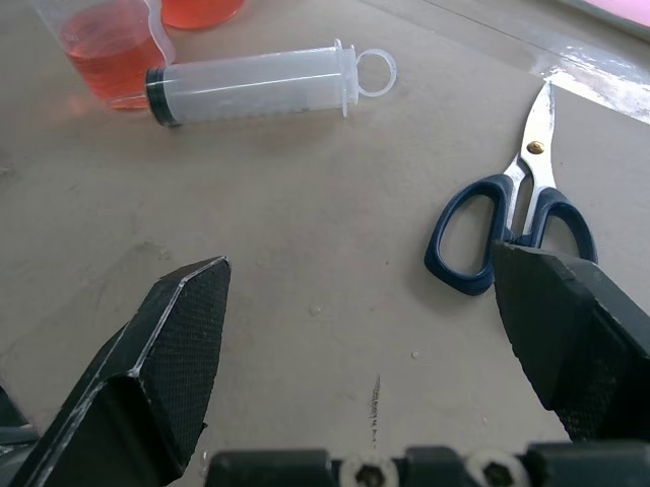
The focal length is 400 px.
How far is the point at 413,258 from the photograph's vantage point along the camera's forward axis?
18.6 centimetres

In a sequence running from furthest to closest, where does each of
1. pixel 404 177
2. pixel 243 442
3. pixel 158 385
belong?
pixel 404 177 → pixel 243 442 → pixel 158 385

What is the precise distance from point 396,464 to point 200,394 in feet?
0.128

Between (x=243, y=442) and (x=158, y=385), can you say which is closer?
(x=158, y=385)

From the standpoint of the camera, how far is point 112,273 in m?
0.193

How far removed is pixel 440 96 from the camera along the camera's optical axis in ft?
0.794

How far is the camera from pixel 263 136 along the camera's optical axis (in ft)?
0.755

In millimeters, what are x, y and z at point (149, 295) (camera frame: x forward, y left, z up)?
(75, 32, -10)

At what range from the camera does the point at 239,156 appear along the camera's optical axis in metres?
0.224

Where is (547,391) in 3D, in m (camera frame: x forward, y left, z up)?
(0.073, -0.042, -0.027)

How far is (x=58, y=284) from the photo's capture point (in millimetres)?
191

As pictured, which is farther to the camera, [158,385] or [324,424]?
[324,424]

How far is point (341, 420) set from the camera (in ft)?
0.498

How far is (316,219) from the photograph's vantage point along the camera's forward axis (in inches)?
7.96

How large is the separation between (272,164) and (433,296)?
0.110 metres

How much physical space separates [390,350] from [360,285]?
3.2cm

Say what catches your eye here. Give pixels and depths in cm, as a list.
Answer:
- syringe (249,81): 22.4 cm
